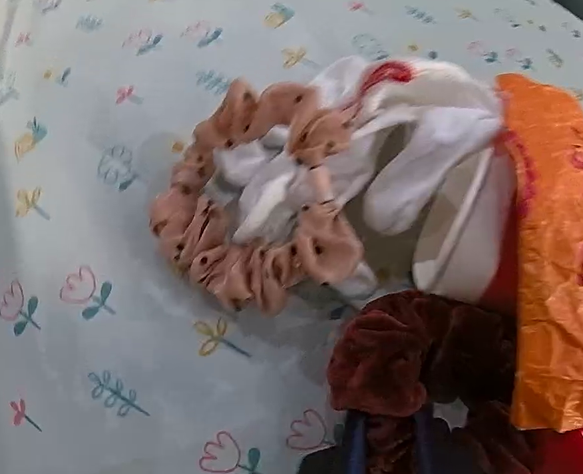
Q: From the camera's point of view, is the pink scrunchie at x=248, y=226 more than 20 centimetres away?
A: No
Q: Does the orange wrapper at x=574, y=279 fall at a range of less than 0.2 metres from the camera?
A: Yes
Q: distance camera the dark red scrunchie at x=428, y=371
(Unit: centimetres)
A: About 11.5 centimetres from the camera.
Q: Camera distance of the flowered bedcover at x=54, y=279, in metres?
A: About 0.138 metres from the camera.
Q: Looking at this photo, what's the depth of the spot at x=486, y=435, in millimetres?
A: It's about 106 millimetres away.
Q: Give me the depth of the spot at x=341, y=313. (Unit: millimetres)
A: Estimated at 145 millimetres.
